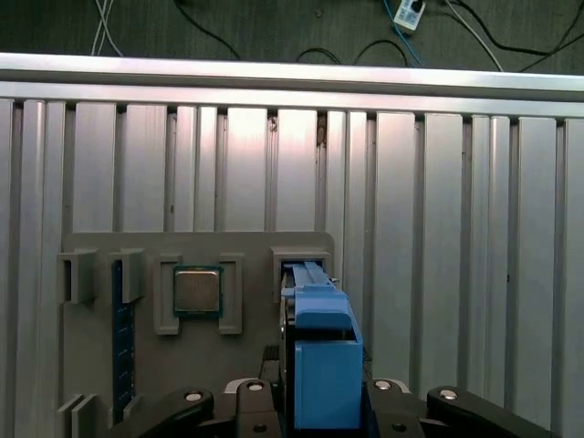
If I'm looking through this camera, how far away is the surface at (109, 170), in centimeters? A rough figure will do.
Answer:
29 centimeters.
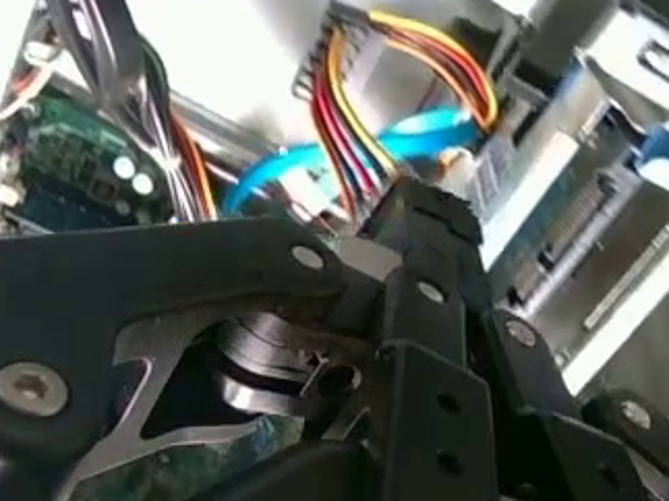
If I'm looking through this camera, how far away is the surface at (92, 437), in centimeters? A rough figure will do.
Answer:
7 centimeters.
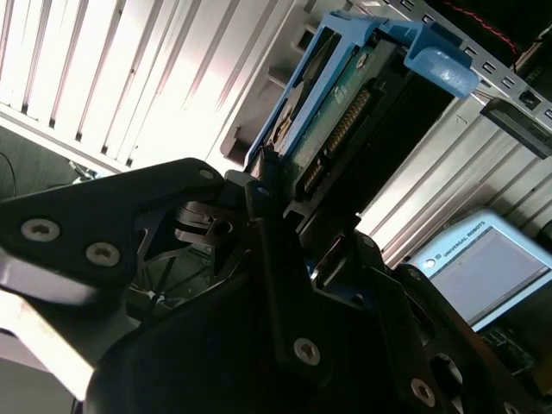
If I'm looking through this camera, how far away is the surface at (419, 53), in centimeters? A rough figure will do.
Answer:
9 centimeters.
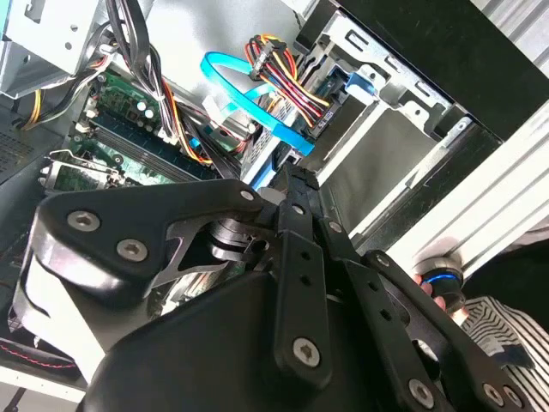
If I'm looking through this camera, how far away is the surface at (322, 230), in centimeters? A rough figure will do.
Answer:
12 centimeters.
